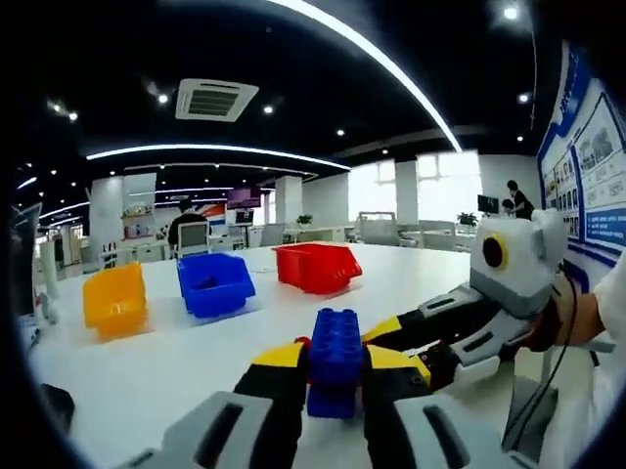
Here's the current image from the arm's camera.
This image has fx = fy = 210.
<question>What distance is the spot at (381, 176) from the camera at? Answer in mm. Return JSON.</question>
<answer>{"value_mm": 5019}</answer>
<question>i need the depth for the spot at (464, 248)
Answer in mm. Return JSON.</question>
<answer>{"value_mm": 1767}</answer>
<question>Depth estimate for the spot at (464, 263), please. Answer in mm. Return JSON.</question>
<answer>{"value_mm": 577}</answer>
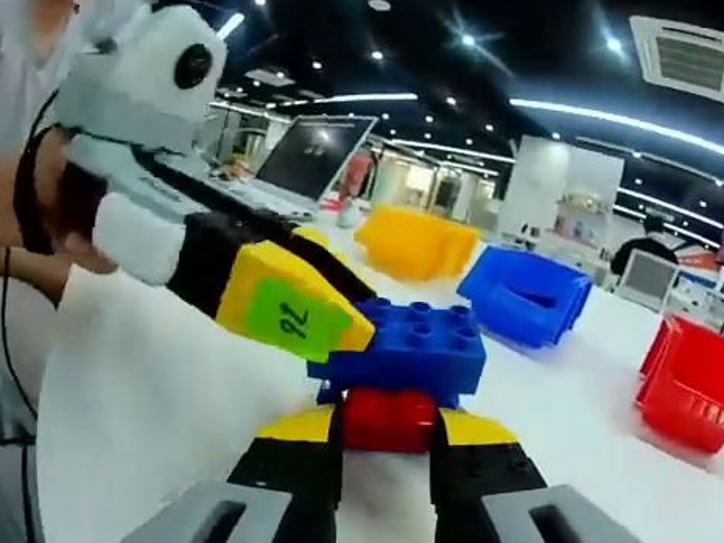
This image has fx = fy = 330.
<question>What distance is the spot at (240, 30) from the camera at? Answer in mm. Return JSON.</question>
<answer>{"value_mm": 3419}</answer>
<question>i need the depth for the spot at (368, 511)
Answer in mm. Return JSON.</question>
<answer>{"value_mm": 102}</answer>
<question>Depth estimate for the spot at (330, 428), please. Answer in mm. Return JSON.</question>
<answer>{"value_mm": 92}</answer>
